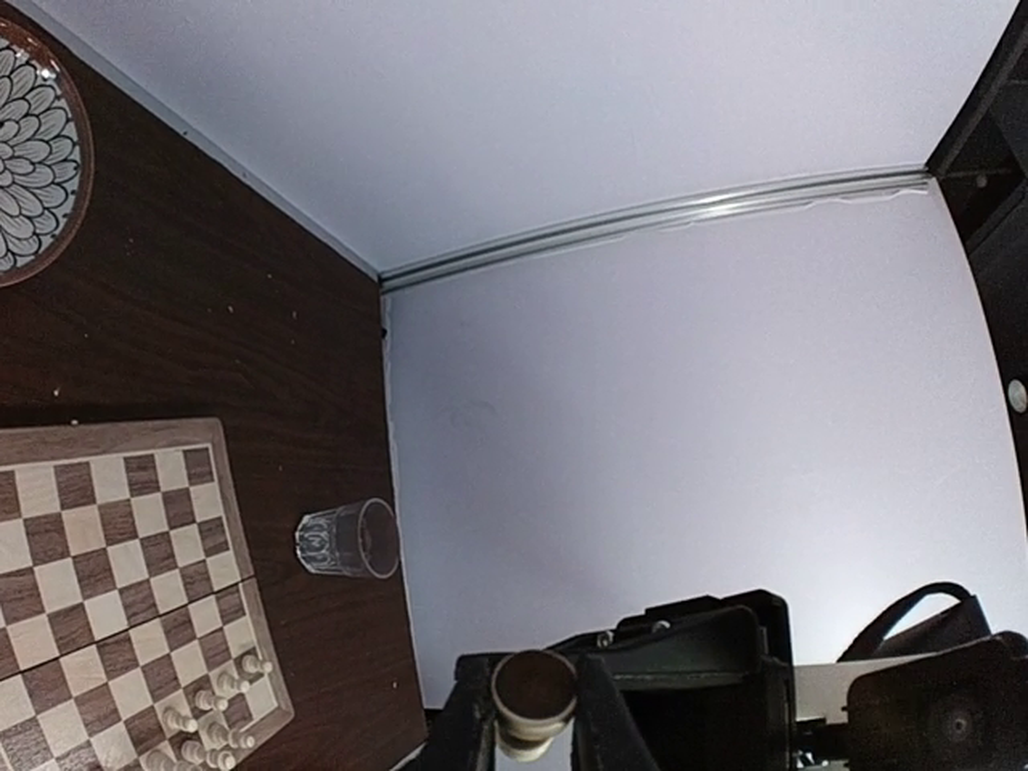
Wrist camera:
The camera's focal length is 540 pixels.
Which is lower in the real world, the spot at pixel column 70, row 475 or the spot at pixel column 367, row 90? The spot at pixel column 70, row 475.
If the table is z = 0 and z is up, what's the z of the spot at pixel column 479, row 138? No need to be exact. ~252 millimetres.
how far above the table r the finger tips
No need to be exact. ~350 millimetres.
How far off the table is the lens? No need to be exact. ~379 millimetres.
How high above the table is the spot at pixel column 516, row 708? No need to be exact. ~350 millimetres.
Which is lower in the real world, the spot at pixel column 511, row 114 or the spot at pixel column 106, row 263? The spot at pixel column 106, row 263.
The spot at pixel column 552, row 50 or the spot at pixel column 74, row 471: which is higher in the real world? The spot at pixel column 552, row 50.
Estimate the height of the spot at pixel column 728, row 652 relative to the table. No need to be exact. ~389 millimetres.
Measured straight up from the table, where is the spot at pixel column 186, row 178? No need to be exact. ~0 millimetres.
